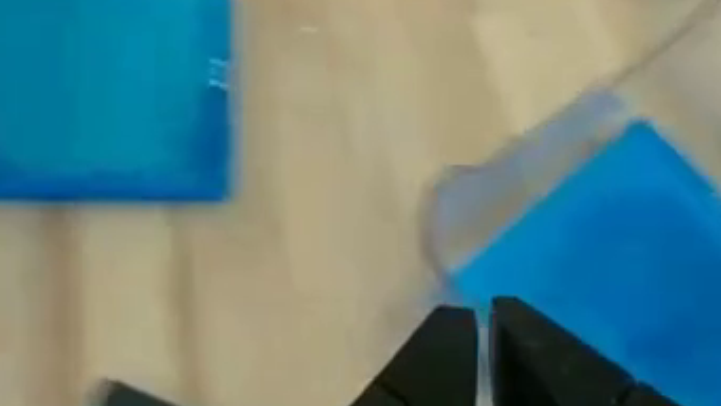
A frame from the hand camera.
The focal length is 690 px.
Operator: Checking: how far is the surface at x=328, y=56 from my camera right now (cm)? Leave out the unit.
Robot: 39.6
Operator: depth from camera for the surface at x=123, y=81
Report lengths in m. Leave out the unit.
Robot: 0.354
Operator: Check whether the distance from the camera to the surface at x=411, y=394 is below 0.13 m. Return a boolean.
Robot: true
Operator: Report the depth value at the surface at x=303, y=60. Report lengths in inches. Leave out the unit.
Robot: 15.4
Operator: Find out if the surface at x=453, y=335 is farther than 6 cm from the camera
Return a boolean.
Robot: true
